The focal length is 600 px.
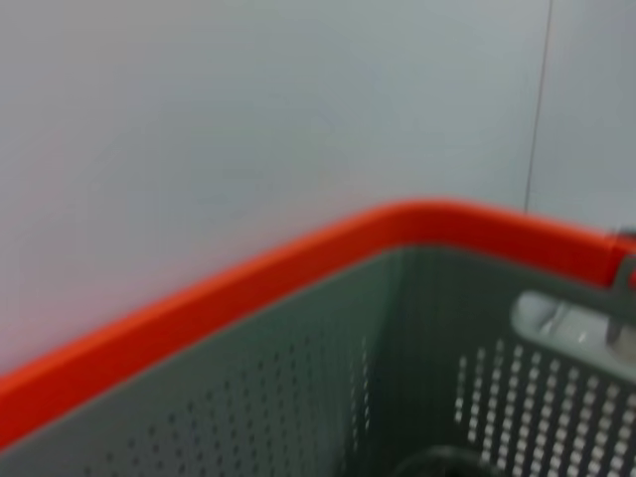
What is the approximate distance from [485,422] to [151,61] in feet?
0.911

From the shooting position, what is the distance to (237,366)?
0.959ft

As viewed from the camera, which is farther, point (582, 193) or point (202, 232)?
point (582, 193)

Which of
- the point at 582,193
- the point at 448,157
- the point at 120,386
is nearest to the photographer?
the point at 120,386

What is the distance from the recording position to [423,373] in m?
0.372

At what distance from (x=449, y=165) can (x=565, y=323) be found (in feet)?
0.720

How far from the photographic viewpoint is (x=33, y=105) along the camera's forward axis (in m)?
0.212

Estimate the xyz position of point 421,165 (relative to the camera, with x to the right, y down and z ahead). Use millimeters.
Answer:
(69, -48, 376)

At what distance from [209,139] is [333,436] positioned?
7.81 inches

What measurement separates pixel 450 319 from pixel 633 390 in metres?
0.098

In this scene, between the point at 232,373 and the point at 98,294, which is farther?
the point at 232,373

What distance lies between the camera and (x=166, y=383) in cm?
26.6

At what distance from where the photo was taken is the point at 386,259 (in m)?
0.339

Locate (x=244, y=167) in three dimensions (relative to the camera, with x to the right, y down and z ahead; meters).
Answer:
(-0.031, -0.035, 0.283)

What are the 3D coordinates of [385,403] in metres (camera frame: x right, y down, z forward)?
(0.046, 0.101, 0.380)

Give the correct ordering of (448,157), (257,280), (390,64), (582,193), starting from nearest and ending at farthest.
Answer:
(257,280), (390,64), (448,157), (582,193)

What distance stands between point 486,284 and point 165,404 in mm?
180

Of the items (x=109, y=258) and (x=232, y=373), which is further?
(x=232, y=373)

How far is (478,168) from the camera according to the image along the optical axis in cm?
42.1

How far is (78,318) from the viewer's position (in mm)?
249

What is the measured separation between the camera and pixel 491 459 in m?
0.375

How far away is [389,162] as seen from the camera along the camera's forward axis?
0.353 metres

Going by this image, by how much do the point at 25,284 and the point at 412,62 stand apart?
230 mm
